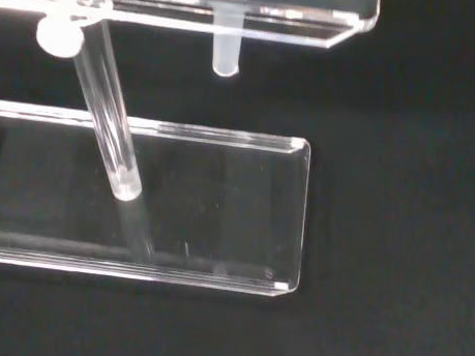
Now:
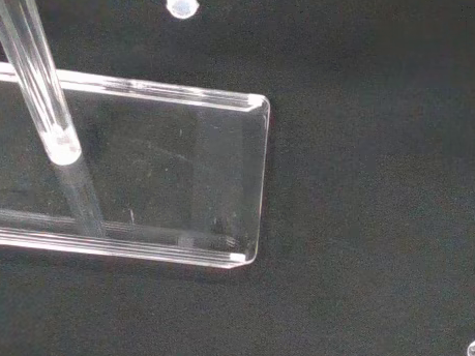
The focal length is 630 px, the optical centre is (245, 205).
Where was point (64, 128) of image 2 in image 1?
[129, 169]
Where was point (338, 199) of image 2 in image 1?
[374, 234]
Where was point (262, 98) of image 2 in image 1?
[303, 142]
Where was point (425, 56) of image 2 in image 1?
[455, 103]
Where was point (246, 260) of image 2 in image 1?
[289, 288]
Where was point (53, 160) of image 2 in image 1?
[117, 197]
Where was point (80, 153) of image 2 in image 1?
[140, 191]
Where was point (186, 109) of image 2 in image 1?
[234, 150]
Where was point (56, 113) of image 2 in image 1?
[124, 156]
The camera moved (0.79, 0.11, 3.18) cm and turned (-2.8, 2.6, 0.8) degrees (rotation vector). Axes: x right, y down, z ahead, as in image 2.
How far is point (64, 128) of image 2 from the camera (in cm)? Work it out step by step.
In image 1: (129, 169)
Lens distortion: small
Without the rotation = (129, 169) rotated by (2.8, -2.6, -0.8) degrees = (98, 139)
Disparity in x = 98 - 64 = 34 px
Pixels from centre = 98 - 245 = -147 px
Depth = (focal length × move right - pixels from centre × move ahead) / disparity = (630 × 0.79 - (-147) × 3.18) / 34 = (497.7 - (-467.46)) / 34 = 965.16 / 34 = 28.4 cm
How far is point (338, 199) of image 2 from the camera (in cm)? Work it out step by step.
In image 1: (374, 234)
Lens distortion: small
Without the rotation = (374, 234) rotated by (2.8, -2.6, -0.8) degrees = (345, 201)
Disparity in x = 345 - 338 = 7 px, too small to triangulate
Depth by eye ≈ 32.3 cm
